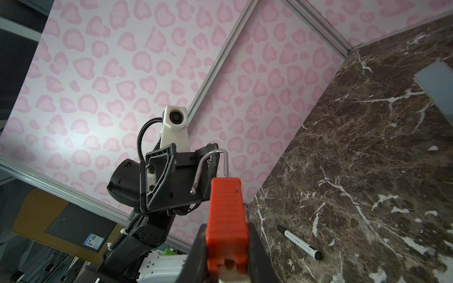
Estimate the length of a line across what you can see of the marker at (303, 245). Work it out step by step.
True size ≈ 13.6 cm
Edges: (276, 227), (322, 258)
Size in the image = √((322 − 276)² + (258 − 227)²) = 55 px
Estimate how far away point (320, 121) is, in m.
0.53
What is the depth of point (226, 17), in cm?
57.6
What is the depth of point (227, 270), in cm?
7.3
